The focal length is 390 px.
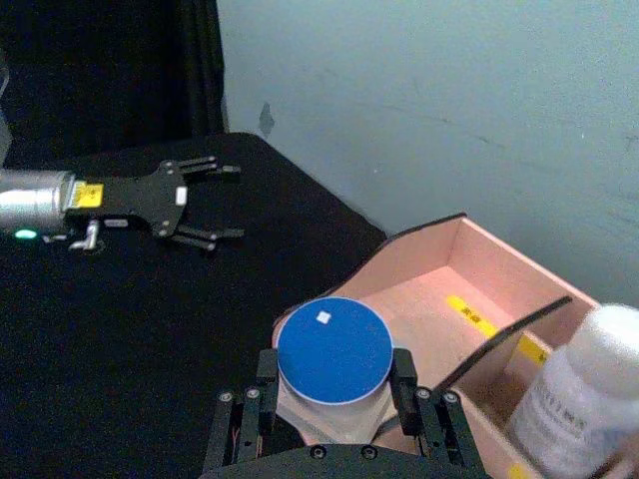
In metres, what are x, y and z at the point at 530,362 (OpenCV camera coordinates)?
(0.139, 0.080, 0.254)

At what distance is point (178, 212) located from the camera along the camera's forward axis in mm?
347

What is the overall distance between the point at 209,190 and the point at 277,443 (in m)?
0.438

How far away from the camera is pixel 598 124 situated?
303 mm

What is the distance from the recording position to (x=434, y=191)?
1.540 ft

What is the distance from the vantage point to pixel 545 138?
341 mm

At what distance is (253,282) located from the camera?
1.531 ft

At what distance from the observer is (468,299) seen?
0.338 m

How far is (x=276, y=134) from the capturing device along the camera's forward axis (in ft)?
2.561

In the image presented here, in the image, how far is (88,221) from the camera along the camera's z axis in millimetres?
336

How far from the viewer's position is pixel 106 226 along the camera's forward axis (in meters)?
0.345

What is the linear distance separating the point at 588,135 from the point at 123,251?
512 millimetres

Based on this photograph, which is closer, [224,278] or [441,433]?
[441,433]

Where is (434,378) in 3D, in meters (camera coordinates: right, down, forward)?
(0.082, 0.097, 0.272)

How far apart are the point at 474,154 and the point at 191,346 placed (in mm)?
348

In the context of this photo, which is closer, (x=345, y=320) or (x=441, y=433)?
(x=441, y=433)

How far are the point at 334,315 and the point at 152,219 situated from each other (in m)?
0.238

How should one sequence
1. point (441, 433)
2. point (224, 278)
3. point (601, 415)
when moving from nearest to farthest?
point (441, 433) → point (601, 415) → point (224, 278)

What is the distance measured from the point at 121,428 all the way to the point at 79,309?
15.8 cm

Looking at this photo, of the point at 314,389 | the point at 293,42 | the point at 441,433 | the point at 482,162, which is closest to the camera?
the point at 441,433

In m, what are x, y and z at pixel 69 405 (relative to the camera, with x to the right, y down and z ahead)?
(-0.210, 0.141, 0.330)
